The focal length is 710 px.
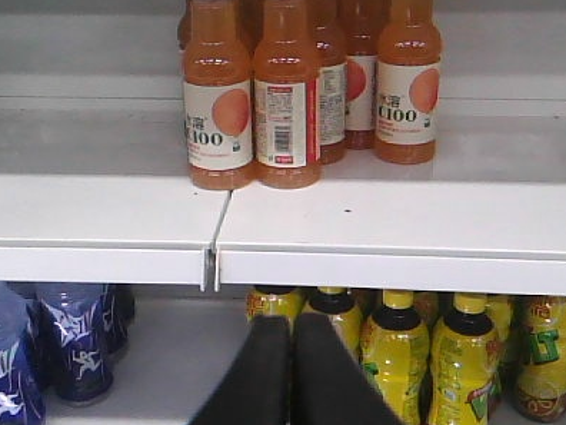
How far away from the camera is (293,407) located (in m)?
0.098

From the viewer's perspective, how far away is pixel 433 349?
2.314ft

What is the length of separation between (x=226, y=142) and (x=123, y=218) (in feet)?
0.381

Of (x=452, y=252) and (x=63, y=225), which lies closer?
(x=452, y=252)

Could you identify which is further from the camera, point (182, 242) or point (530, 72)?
point (530, 72)

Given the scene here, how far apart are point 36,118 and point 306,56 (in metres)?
0.396

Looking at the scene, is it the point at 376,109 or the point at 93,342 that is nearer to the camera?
the point at 376,109

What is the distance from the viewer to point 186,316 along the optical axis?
995mm

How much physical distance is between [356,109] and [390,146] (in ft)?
0.185

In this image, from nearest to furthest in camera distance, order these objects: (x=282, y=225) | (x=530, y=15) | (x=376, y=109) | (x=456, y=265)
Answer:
(x=456, y=265)
(x=282, y=225)
(x=376, y=109)
(x=530, y=15)

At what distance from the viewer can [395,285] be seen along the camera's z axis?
0.579 meters

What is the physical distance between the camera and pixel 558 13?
0.804 m

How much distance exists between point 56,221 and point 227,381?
0.567m

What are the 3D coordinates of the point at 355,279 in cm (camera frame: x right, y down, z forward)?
(5.9, 5.5, 58.0)

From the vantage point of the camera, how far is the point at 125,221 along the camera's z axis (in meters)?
0.626

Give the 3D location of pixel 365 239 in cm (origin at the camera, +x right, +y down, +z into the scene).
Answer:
(6.8, 2.3, 58.7)

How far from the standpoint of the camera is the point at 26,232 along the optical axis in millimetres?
609

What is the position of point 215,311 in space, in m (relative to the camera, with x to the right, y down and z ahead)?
(-0.096, 0.139, 1.005)

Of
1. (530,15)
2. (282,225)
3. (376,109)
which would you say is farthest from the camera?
(530,15)

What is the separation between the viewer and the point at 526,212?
0.625 metres

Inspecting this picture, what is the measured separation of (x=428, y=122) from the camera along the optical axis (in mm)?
711

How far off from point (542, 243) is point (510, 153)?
0.192 meters

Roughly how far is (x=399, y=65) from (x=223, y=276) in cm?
27.3
